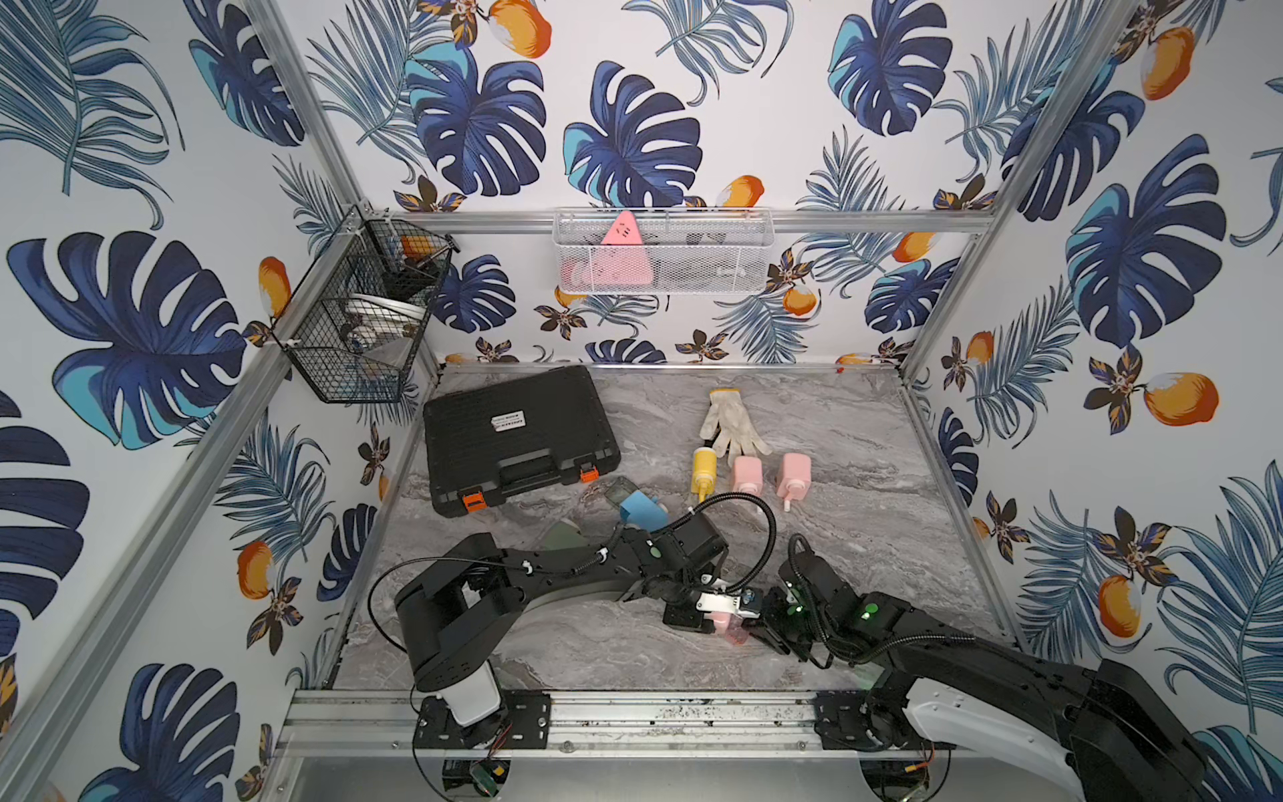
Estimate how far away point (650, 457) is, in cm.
107.7
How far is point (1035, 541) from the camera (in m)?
0.864
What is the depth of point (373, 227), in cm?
93.6
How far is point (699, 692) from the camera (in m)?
0.795
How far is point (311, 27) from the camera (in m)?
0.734
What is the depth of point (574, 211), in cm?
94.3
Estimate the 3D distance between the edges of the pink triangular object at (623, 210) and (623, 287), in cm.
13.6
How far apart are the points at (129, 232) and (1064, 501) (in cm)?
131.0
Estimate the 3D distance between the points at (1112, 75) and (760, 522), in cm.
87.7
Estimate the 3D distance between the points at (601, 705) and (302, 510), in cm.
57.4
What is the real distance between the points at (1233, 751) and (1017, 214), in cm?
83.1
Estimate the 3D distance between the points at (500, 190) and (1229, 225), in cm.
102.5
